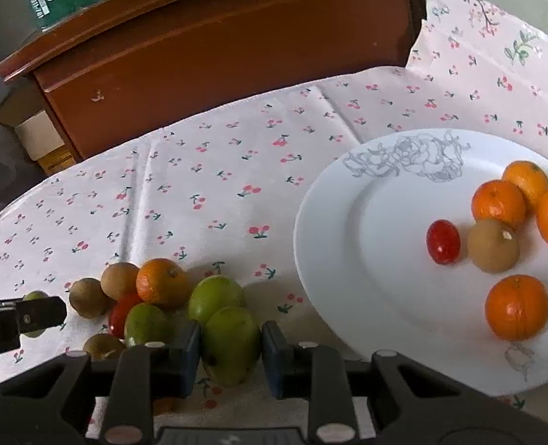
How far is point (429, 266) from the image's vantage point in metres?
0.189

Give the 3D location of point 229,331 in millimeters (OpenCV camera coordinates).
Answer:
(-17, 42, 133)

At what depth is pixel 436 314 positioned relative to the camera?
6.51 inches

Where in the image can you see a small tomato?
[443, 241]

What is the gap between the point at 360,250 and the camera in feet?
0.682

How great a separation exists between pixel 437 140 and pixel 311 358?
0.224 meters

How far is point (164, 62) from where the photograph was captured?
351mm

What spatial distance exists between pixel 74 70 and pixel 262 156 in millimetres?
239

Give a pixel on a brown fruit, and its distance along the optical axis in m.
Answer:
[493, 245], 0.159 m

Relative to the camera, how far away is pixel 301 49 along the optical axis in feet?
1.207

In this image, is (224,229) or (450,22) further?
(450,22)

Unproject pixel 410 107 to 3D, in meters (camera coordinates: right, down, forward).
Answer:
(0.135, -0.112, 0.322)

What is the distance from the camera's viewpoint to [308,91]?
37.7 cm

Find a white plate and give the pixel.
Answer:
(336, 229)

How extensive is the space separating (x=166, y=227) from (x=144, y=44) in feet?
0.691

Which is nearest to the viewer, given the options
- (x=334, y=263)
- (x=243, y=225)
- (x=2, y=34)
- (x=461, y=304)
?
(x=461, y=304)

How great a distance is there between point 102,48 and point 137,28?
45mm

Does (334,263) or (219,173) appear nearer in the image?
(334,263)

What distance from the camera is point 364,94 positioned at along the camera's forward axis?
354mm

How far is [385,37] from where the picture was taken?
0.367 meters
